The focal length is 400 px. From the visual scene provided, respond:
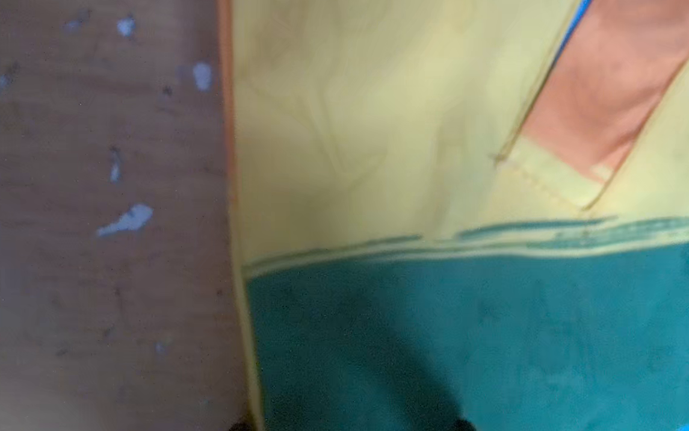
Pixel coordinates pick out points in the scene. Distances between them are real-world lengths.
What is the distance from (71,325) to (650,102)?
0.12 m

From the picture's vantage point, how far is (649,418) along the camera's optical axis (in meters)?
0.10

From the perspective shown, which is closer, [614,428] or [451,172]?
[451,172]

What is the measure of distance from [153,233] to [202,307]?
0.02 m

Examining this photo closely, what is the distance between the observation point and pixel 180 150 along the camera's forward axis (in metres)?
0.07

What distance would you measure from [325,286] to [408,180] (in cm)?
2.6

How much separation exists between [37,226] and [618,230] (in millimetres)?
118

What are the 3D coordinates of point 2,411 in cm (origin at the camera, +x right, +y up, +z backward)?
(-7.5, -4.0, -8.7)

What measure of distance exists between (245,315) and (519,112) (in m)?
0.07

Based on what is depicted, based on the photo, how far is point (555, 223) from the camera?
0.08 m

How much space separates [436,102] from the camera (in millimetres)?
74

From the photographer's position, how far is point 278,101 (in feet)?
0.24

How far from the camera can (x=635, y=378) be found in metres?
0.10

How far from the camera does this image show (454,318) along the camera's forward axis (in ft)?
0.29

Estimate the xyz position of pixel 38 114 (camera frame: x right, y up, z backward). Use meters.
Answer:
(-0.057, 0.017, -0.073)

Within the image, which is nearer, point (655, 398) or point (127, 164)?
point (127, 164)

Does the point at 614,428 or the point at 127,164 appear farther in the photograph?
the point at 614,428

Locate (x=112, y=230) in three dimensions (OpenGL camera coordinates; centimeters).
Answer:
(-4.6, -0.3, -8.0)

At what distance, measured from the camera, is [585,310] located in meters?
0.09

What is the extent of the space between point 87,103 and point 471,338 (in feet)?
0.29

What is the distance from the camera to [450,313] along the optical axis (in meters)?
0.09
